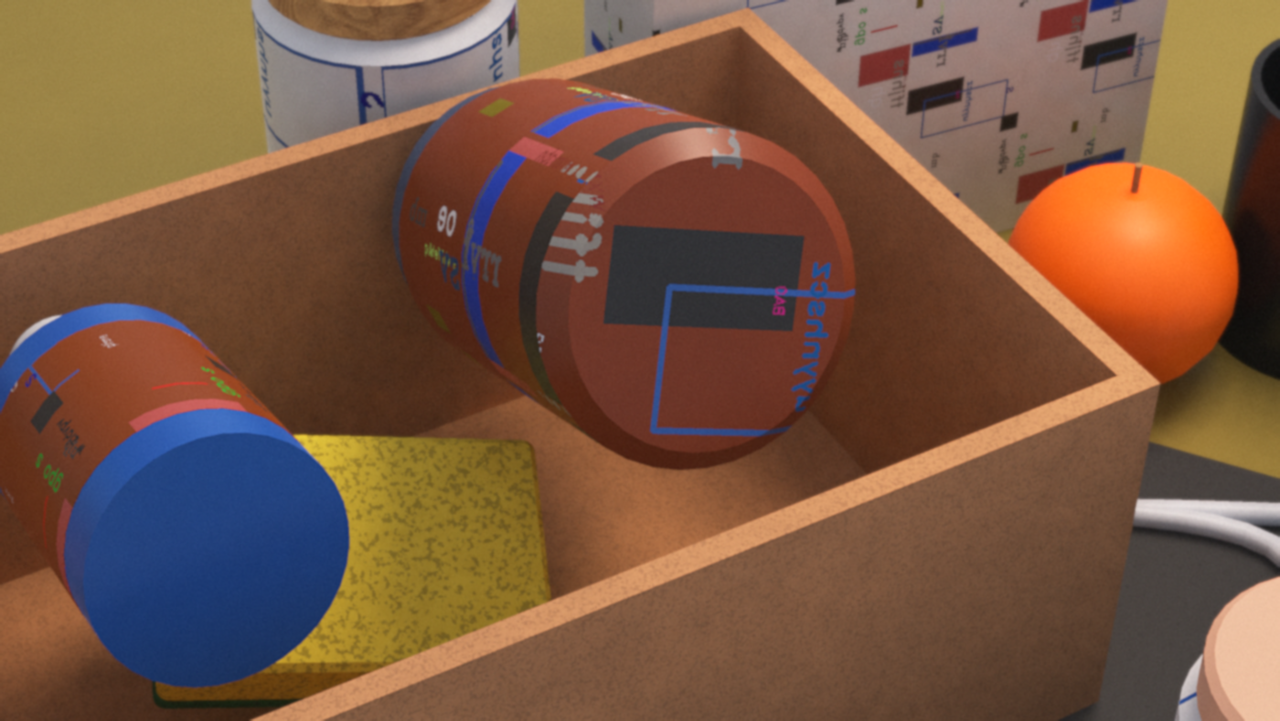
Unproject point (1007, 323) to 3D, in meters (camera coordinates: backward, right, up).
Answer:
(-0.660, 0.099, 0.010)

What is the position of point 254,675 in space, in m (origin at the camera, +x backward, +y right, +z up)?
(-0.636, -0.100, -0.082)

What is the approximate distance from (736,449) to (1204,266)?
0.219m

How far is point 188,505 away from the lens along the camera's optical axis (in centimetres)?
54.8

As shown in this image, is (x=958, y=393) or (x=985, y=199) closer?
(x=958, y=393)

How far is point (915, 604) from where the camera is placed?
24.44 inches

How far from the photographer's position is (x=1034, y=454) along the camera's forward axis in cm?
60.8

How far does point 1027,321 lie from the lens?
65.0 centimetres

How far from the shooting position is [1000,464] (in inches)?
23.77

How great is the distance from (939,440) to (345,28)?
0.685ft

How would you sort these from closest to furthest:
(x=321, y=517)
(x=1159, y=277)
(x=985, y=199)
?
(x=321, y=517)
(x=1159, y=277)
(x=985, y=199)

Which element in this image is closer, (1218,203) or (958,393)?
(958,393)

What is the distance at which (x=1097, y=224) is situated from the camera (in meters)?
0.759

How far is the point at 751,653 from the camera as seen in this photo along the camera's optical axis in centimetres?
59.7

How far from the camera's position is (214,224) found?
685mm

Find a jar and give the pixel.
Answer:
(628, 267)

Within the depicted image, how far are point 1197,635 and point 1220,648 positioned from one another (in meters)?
0.183

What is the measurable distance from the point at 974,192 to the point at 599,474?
178 mm
